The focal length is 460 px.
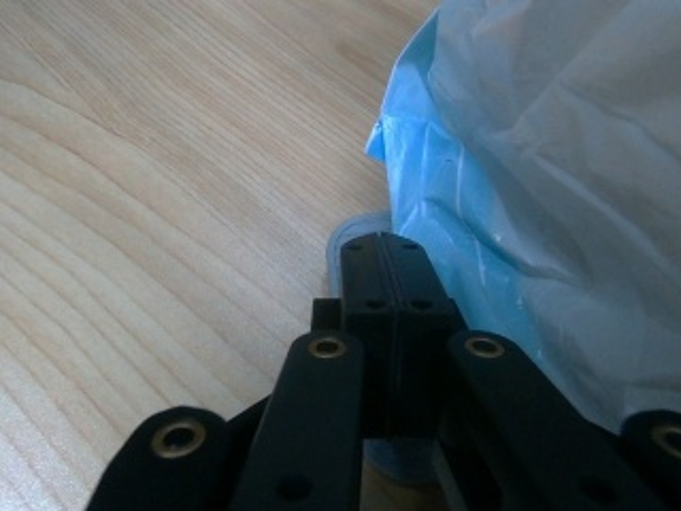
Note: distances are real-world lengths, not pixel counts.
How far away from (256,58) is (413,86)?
92 millimetres

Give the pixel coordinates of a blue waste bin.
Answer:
[447,194]

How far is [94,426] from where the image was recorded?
0.334 feet

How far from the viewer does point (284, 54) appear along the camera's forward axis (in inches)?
7.08

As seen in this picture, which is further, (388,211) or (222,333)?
(388,211)

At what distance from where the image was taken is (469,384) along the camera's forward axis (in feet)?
0.21

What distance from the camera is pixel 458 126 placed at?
0.325 ft

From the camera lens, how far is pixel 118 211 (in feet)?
0.43

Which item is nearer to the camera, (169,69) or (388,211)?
(388,211)

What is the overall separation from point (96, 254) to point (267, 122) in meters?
0.07

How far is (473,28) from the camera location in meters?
0.09

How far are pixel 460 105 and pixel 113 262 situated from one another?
0.316 ft

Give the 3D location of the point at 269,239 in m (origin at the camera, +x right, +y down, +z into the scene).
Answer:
(-0.021, -0.005, 0.134)

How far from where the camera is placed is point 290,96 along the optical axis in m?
0.17

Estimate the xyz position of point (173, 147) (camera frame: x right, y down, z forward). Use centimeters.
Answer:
(-5.4, -3.5, 14.7)

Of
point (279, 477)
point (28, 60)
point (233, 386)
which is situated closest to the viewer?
point (279, 477)

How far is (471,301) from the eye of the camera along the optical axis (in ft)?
0.29

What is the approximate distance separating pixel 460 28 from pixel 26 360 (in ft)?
0.40
